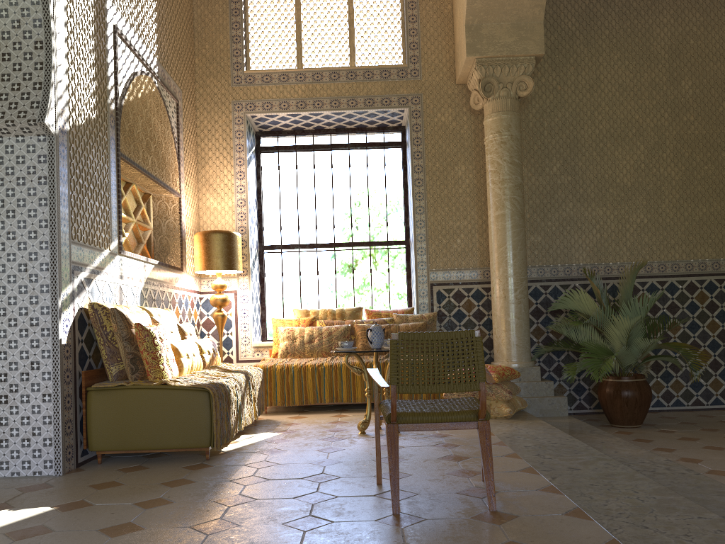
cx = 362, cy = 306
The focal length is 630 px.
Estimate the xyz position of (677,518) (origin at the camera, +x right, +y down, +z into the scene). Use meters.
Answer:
(1.96, 1.31, 3.89)

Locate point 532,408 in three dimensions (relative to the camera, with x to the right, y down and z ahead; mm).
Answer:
(2531, 1505, 9319)

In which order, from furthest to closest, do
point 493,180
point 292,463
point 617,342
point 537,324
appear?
point 537,324, point 493,180, point 617,342, point 292,463

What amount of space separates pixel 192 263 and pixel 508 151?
5.37 metres

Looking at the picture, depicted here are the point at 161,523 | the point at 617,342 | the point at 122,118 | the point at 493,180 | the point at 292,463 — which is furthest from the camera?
the point at 493,180

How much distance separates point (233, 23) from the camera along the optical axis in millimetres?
10841

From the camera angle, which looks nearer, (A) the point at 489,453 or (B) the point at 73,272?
(A) the point at 489,453

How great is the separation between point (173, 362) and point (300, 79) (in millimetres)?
6274

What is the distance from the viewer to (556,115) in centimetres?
1075

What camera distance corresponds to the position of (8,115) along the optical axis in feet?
18.4

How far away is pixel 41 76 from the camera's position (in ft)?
18.8

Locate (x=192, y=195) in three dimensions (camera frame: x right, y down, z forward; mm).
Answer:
(-2812, -1835, 10352)

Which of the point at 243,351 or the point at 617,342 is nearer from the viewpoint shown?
the point at 617,342

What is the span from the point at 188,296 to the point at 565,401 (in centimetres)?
603

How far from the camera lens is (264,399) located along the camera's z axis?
8830 mm

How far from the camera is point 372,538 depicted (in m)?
3.70

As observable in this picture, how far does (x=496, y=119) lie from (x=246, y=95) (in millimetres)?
4274

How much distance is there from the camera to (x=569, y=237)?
421 inches

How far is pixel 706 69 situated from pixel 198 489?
1074 centimetres

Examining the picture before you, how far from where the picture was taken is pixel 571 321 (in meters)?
9.63

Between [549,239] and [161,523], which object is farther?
[549,239]

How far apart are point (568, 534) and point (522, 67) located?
7.99 meters

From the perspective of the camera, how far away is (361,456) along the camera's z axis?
605 cm
